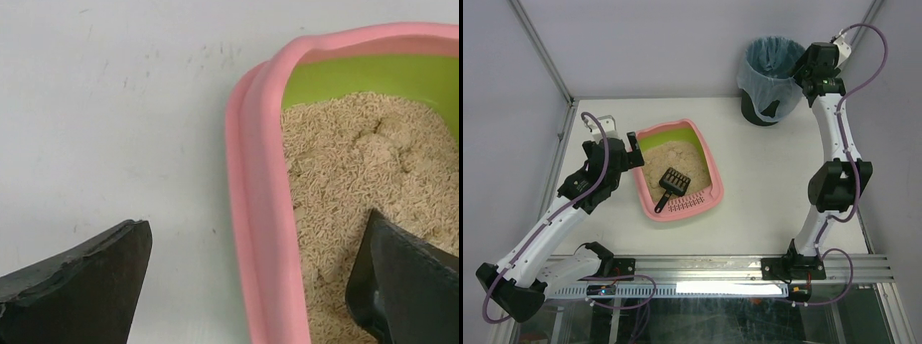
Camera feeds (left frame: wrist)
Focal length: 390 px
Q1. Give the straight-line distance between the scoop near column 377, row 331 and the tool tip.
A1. Approximately 0.191 metres.

